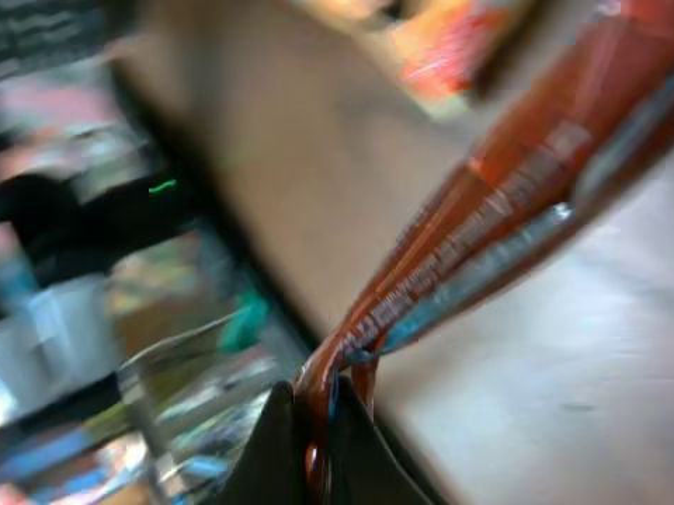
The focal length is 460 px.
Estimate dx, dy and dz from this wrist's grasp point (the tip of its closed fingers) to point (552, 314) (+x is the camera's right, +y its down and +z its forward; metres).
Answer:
(0.089, -0.011, 0.085)

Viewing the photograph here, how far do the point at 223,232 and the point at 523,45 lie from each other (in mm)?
282

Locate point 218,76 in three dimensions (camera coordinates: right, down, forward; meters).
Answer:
(-0.082, -0.122, 0.308)

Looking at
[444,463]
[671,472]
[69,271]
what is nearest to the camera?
[671,472]

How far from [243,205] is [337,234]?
0.11 m

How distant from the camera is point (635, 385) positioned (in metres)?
0.17

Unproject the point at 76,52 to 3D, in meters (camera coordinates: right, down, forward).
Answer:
(-0.220, -0.169, 0.366)

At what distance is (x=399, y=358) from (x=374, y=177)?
0.11 meters

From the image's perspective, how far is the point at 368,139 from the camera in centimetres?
22.1

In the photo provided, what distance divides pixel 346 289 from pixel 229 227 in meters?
0.15

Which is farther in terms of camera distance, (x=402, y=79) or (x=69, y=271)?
(x=69, y=271)

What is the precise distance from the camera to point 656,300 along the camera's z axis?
150 mm

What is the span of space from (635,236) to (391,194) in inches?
4.04

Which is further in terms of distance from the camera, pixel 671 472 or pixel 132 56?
pixel 132 56

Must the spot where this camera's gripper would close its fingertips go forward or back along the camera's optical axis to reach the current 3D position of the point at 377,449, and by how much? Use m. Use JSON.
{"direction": "back", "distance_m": 0.027}

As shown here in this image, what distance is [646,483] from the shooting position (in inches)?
6.90

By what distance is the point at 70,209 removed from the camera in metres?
0.36

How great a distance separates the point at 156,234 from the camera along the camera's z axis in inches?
15.27

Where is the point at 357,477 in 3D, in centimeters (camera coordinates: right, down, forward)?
(0.3, 3.0, 6.1)

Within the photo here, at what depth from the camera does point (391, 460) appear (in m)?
0.07

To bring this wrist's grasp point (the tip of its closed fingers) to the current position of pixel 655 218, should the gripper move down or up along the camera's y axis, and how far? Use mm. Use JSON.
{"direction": "up", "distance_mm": 45}

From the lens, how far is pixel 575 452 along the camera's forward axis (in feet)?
0.64

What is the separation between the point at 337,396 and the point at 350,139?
169 mm

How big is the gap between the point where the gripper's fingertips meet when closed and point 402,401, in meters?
0.20

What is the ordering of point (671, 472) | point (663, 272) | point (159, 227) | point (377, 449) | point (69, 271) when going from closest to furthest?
point (377, 449) < point (663, 272) < point (671, 472) < point (69, 271) < point (159, 227)

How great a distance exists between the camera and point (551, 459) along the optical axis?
0.674ft
